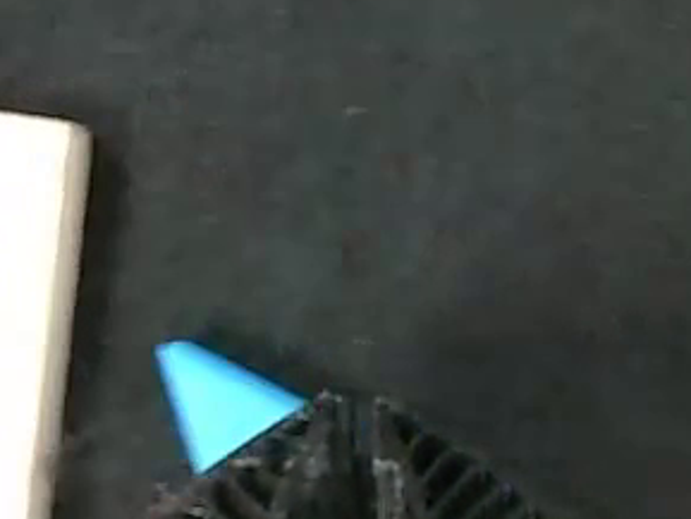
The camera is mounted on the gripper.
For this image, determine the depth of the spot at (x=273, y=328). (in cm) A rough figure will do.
14 cm

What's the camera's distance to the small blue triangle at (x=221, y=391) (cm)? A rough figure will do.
13 cm

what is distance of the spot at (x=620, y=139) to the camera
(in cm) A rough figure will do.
14 cm

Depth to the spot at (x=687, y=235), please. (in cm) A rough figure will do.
14 cm

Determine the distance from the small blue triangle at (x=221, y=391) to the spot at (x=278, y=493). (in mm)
26 mm

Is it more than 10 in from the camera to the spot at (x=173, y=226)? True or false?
false

